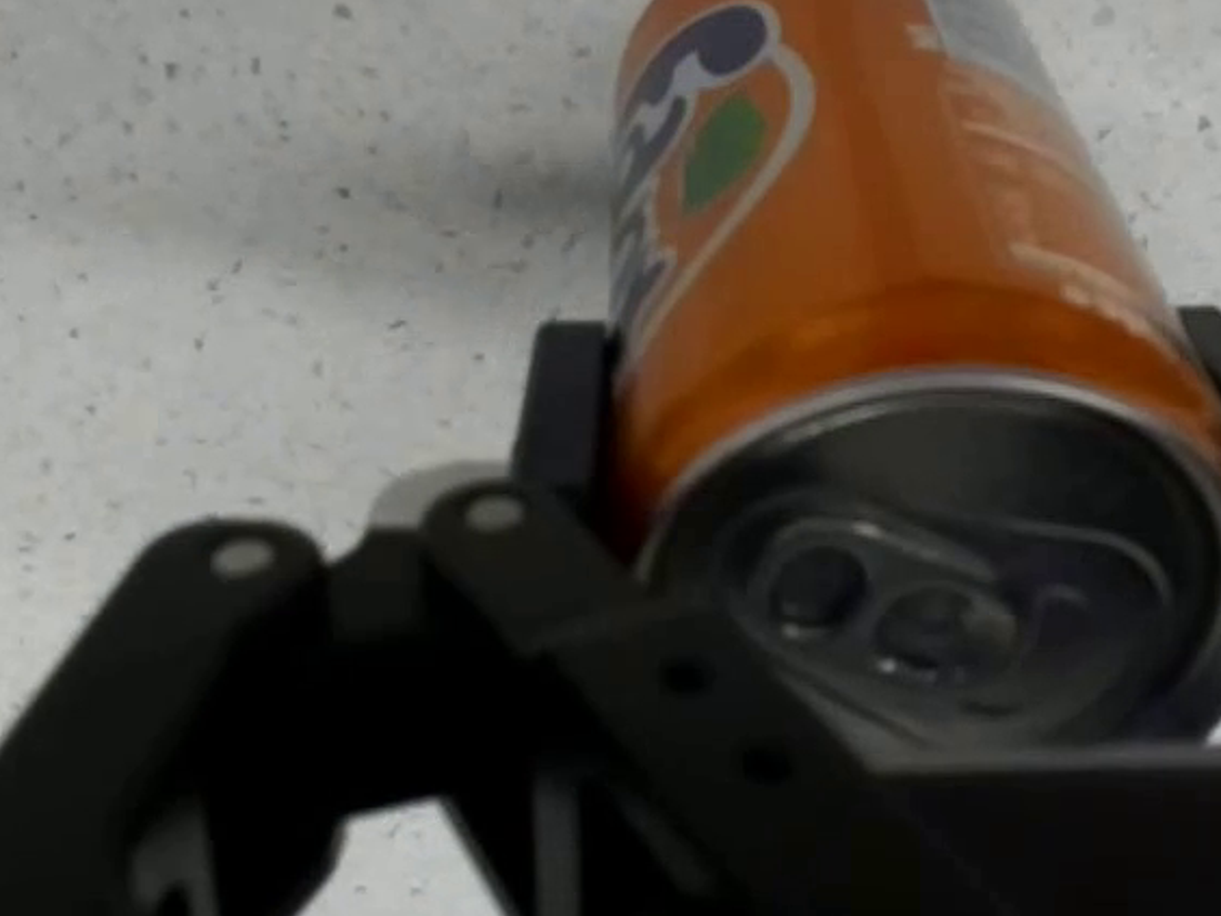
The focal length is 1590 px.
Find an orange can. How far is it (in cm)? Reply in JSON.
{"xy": [925, 438], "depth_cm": 12.6}
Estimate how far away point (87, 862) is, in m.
0.09
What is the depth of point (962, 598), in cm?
13.2
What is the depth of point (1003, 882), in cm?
8.8
